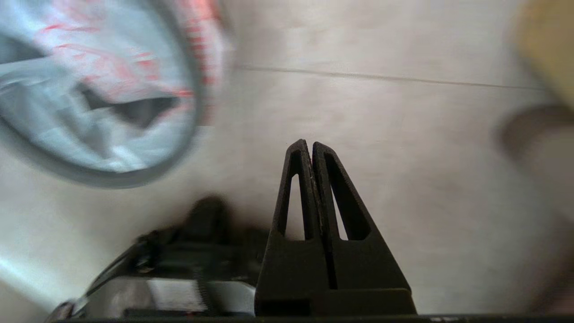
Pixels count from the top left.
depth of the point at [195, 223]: 616 mm
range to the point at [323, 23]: 496 mm
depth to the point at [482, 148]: 608 mm
